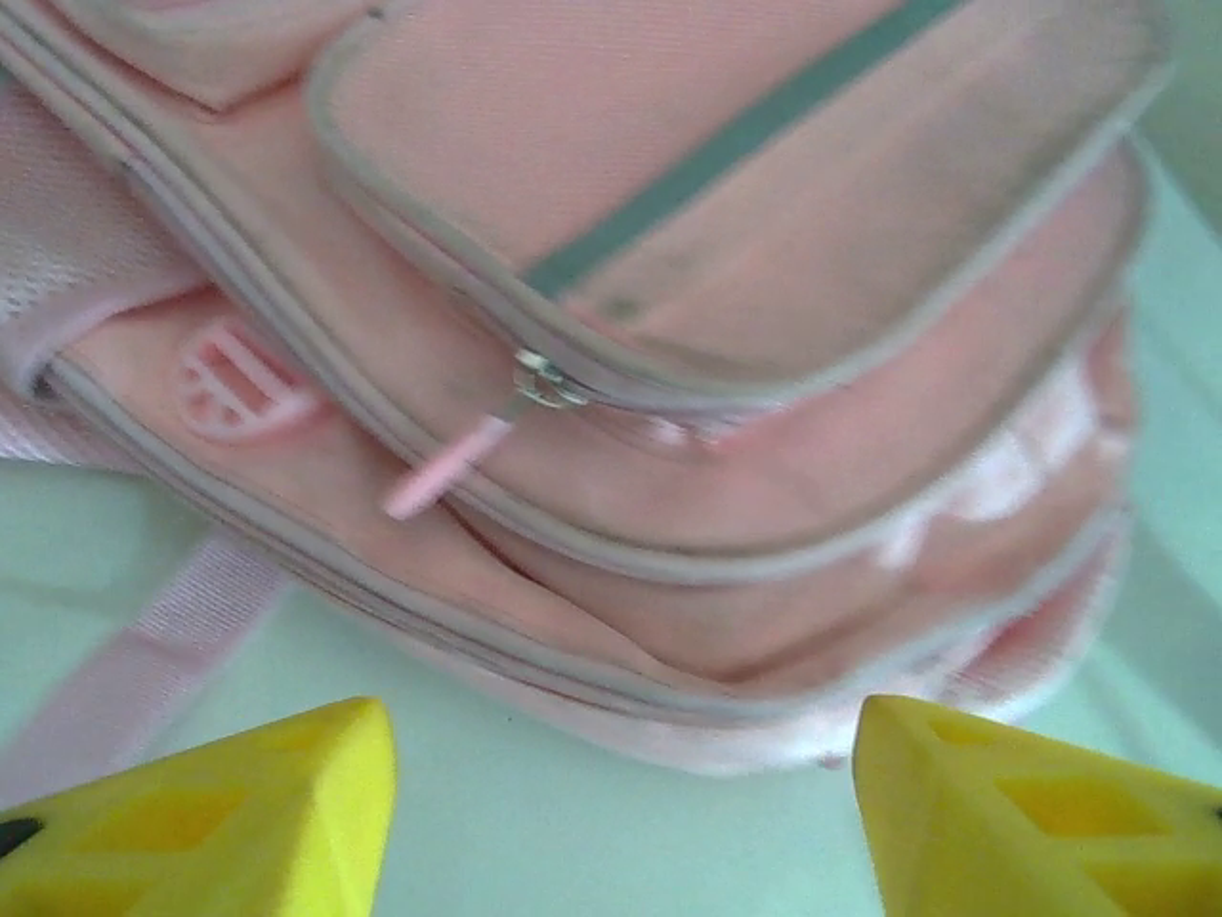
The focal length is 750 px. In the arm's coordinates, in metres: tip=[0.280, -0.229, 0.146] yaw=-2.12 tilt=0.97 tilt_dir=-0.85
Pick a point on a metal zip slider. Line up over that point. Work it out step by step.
Metal zip slider: pixel (541, 386)
Where the gripper would land: (432, 784)
Error right in the image ≈ 0.001 m
Error up in the image ≈ 0.079 m
Image right, in the arm's axes = (cos(yaw), sin(yaw)) = (cos(-2.12), sin(-2.12)) = (-0.522, -0.853)
Image up, in the arm's axes = (-sin(yaw), cos(yaw)) = (0.853, -0.522)
Move = error right × image right + error up × image up = 0.001 × (-0.522, -0.853) + 0.079 × (0.853, -0.522) = (0.067, -0.042) m
Goal = tip + move = (0.280, -0.229) + (0.067, -0.042) = (0.347, -0.271) m
Length of the move = √(0.067² + (-0.042)²) = 0.079 m
Lined up to begin with (within 0.02 m)? 0.079 ≥ 0.02, so no
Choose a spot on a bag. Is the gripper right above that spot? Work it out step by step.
Bag: pixel (778, 511)
Where the gripper would land: (432, 784)
Error right in the image ≈ 0.059 m
Error up in the image ≈ 0.056 m
Image right, in the arm's axes = (cos(yaw), sin(yaw)) = (cos(-2.12), sin(-2.12)) = (-0.522, -0.853)
Image up, in the arm's axes = (-sin(yaw), cos(yaw)) = (0.853, -0.522)
Move = error right × image right + error up × image up = 0.059 × (-0.522, -0.853) + 0.056 × (0.853, -0.522) = (0.017, -0.080) m
Goal = tip + move = (0.280, -0.229) + (0.017, -0.080) = (0.297, -0.309) m
Length of the move = √(0.017² + (-0.080)²) = 0.082 m
Lined up (within 0.02 m)? 0.082 ≥ 0.02, so no
